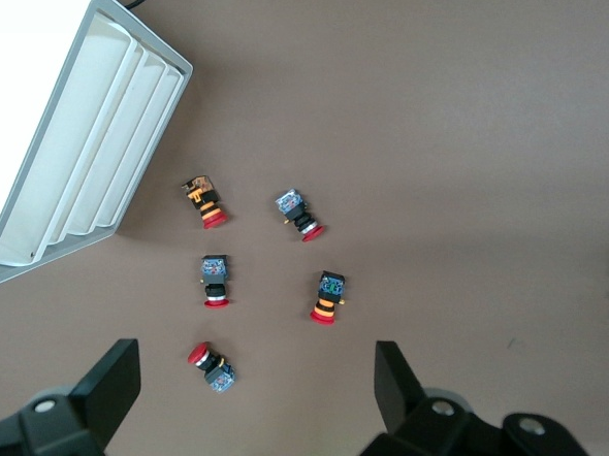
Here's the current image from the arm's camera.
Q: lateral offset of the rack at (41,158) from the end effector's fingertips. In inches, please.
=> About 8.3 in left, I think.
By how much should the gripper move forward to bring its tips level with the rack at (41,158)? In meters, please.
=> Still 0.211 m.
